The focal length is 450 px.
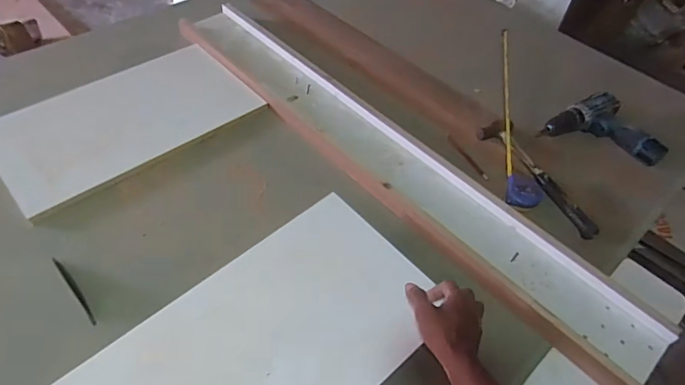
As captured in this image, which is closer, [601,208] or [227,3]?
[601,208]

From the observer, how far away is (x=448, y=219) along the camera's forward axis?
0.85 metres

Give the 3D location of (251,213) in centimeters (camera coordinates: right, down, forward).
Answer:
(-17.1, 4.0, 84.5)

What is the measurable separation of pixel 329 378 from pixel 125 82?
80.9cm

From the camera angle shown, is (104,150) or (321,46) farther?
(321,46)

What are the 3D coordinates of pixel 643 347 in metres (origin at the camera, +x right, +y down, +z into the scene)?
(0.466, 0.240, 0.702)

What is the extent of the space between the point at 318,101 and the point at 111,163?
0.49 meters

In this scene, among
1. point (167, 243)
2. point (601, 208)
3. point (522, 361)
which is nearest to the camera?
point (522, 361)

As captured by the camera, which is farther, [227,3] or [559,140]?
[227,3]

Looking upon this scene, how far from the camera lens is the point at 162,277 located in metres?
0.75

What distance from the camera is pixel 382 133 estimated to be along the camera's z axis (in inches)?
38.15

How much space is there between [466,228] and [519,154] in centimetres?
24.8

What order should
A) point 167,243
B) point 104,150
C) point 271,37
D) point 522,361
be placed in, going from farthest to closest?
1. point 271,37
2. point 104,150
3. point 167,243
4. point 522,361

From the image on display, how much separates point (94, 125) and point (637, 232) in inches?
44.72

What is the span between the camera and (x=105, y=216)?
80.9cm

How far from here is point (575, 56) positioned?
4.109 ft

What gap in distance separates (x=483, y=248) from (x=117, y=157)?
0.82 metres

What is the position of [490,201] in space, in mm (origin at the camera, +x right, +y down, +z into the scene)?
(273, 18, 842)

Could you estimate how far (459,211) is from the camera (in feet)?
2.79

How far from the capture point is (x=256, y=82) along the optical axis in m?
1.05

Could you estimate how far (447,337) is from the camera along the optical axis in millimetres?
554

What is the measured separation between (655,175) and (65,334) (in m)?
1.16

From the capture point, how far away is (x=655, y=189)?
95.4 centimetres
